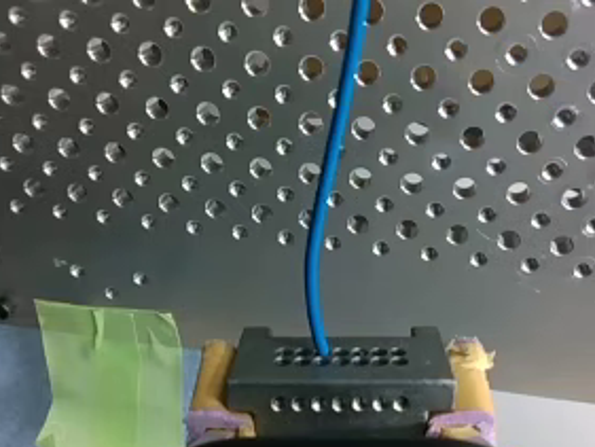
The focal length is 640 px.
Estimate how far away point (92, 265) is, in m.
0.29
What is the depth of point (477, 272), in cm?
26.0
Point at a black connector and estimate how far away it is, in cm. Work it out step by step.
Pixel: (339, 386)
Opposite edges: (227, 381), (452, 381)
Span in pixels = 452 - 227 = 225 px
Real span ≈ 4.2 cm
Distance = focal length × real span / span in pixels = 640 × 4.2 / 225 = 11.9 cm
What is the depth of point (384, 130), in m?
0.23
